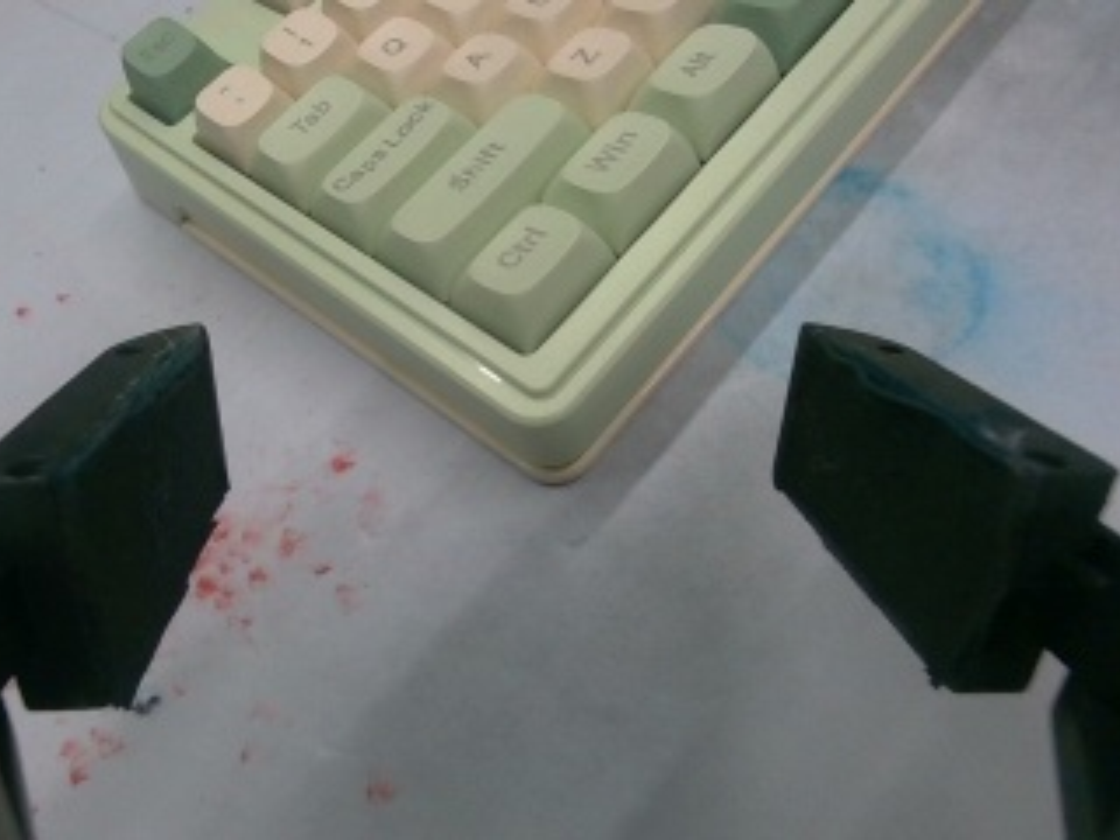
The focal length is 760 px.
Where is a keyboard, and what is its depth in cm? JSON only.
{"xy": [505, 180], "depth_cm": 12.8}
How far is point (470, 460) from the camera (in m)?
0.139
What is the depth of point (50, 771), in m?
0.133
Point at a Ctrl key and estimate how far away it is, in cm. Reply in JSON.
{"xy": [540, 264], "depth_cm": 11.8}
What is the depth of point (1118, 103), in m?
0.136
